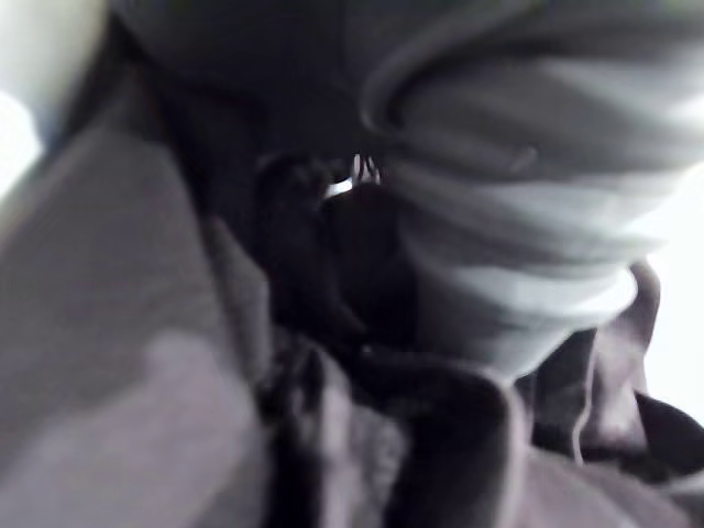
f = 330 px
Prompt: What is the depth value of the point at [205, 77]?
[a] 7 centimeters [b] 14 centimeters
Response: a

Prompt: Can you tell how far the point at [673, 187] is from the camera? Report lengths in cm. Roughly is fine.
Response: 6 centimeters

Prompt: What's the distance from my viewpoint to the point at [90, 155]?
[a] 9 centimeters [b] 30 centimeters [c] 5 centimeters [d] 16 centimeters
Response: a

Prompt: What is the distance between the camera and the point at [399, 88]?
[a] 2 centimeters [b] 3 centimeters [c] 7 centimeters [d] 4 centimeters
Response: c

Prompt: Is the gap between the camera and the point at [505, 242] smaller than 5 centimeters?
[a] Yes [b] No
Response: b

